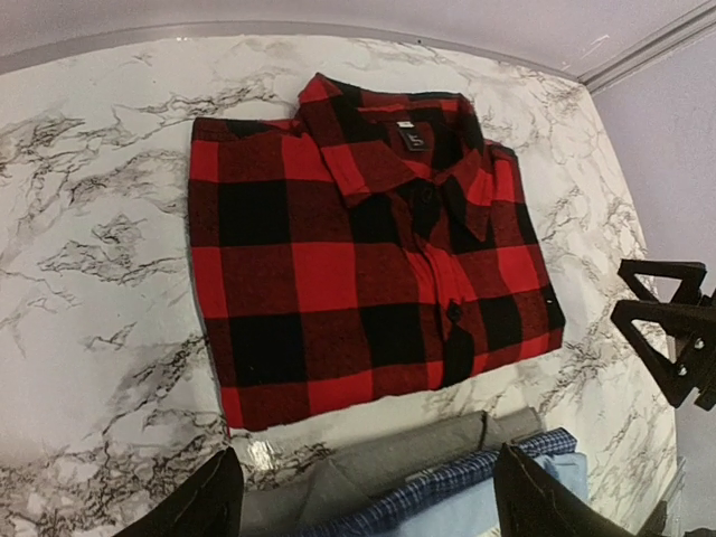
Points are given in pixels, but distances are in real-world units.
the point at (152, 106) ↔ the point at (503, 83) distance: 14.6 inches
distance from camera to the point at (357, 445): 9.2 inches
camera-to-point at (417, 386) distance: 8.9 inches
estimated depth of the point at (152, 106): 8.4 inches
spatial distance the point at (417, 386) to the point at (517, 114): 13.0 inches
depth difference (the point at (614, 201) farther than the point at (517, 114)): 2.8 inches
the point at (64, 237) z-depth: 7.0 inches
